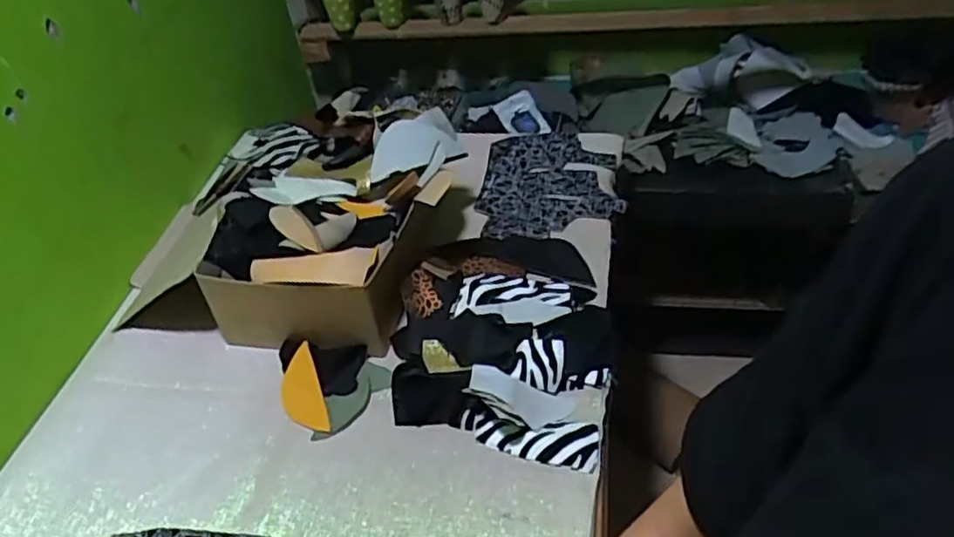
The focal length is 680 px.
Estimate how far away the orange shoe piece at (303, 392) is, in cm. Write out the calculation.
Opposite edges: (302, 341), (329, 433)
Real size ≈ 10.1 cm
Apparent size = √((329 - 302)² + (433 - 341)²) = 96 px
Depth = focal length × real size / apparent size = 680 × 10.1 / 96 = 71.5 cm
